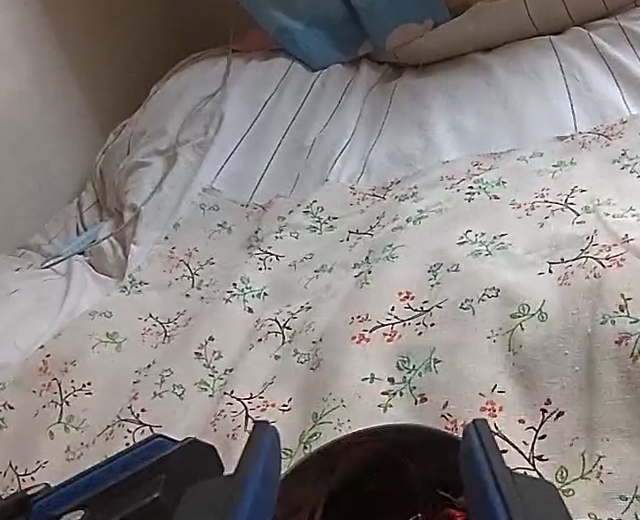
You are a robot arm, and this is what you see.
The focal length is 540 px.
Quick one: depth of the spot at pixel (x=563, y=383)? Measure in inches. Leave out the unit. 8.7
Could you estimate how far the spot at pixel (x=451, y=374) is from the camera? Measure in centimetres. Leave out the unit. 26.1
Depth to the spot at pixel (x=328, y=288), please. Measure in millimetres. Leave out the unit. 406
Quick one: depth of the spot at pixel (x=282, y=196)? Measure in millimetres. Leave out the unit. 627
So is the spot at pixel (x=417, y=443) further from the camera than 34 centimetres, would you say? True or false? false
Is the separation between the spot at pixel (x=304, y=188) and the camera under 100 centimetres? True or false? true
